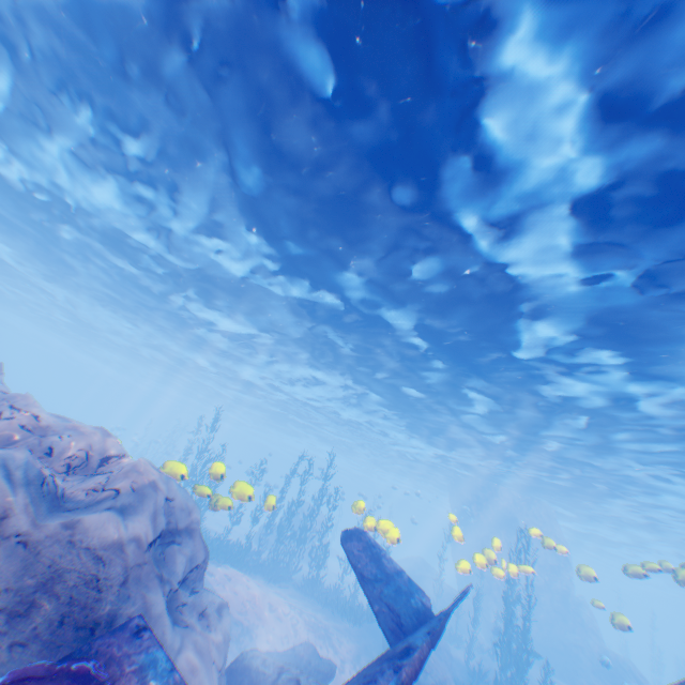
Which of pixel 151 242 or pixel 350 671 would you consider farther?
pixel 151 242

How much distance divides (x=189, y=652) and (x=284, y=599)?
41.5 feet

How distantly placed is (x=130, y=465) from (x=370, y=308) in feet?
35.4

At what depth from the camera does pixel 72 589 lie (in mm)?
4840

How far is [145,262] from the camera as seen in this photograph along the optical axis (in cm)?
1917

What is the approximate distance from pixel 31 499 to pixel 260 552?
2178 cm

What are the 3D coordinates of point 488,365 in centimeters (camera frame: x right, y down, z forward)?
(675, 106, 1582)

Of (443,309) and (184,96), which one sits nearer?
(184,96)

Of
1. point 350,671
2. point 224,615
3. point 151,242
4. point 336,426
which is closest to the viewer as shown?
point 224,615

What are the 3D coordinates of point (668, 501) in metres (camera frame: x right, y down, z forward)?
(21.45, 10.46, 22.55)

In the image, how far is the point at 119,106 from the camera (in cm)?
1042

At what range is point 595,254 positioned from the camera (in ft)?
29.9

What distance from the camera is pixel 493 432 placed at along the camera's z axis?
75.2 feet

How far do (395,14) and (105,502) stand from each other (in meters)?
10.1

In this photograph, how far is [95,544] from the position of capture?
5.19 m

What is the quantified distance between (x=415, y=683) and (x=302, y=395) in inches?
820

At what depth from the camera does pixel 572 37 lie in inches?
229

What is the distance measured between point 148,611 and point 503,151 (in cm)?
1102

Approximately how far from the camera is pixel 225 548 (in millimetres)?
20766

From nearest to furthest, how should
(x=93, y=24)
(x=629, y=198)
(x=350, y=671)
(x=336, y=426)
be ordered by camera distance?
1. (x=629, y=198)
2. (x=93, y=24)
3. (x=350, y=671)
4. (x=336, y=426)

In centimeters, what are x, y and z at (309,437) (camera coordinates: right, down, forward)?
(-479, 1390, 5025)

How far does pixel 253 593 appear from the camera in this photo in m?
14.3

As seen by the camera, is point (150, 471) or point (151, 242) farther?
point (151, 242)
